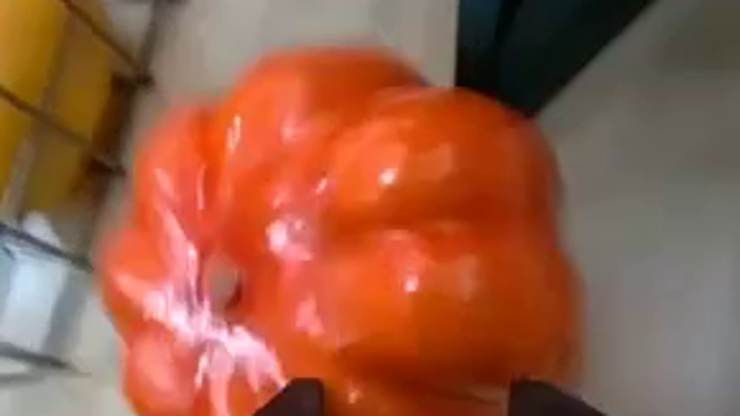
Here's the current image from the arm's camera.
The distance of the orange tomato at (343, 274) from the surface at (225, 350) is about 2.2 cm.
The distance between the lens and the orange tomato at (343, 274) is 11.2 cm.
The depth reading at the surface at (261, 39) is 20.9 cm.
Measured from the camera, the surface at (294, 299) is 11.5 cm away.
